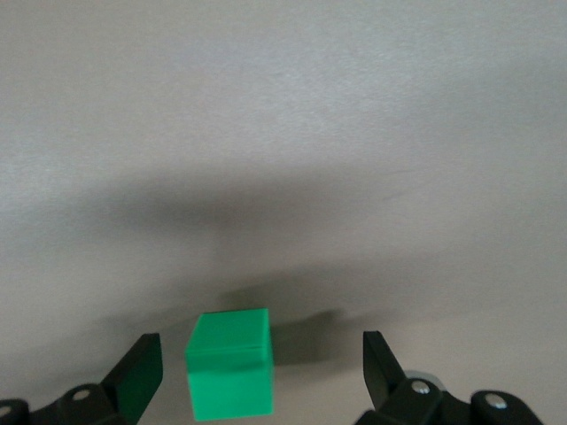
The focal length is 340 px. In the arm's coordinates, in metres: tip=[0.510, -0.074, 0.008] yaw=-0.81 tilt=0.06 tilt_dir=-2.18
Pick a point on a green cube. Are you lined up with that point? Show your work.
Green cube: pixel (229, 359)
Spot straight below the gripper: (263, 338)
Error right in the image ≈ -0.013 m
Error up in the image ≈ 0.003 m
Image right, in the arm's axes = (cos(yaw), sin(yaw)) = (cos(-0.81), sin(-0.81)) = (0.689, -0.724)
Image up, in the arm's axes = (-sin(yaw), cos(yaw)) = (0.724, 0.689)
Move = error right × image right + error up × image up = -0.013 × (0.689, -0.724) + 0.003 × (0.724, 0.689) = (-0.007, 0.011) m
New position = tip + move = (0.510, -0.074) + (-0.007, 0.011) = (0.503, -0.063) m
Length of the move = √((-0.007)² + 0.011²) = 0.013 m
Lined up (within 0.02 m)? 0.013 < 0.02, so yes
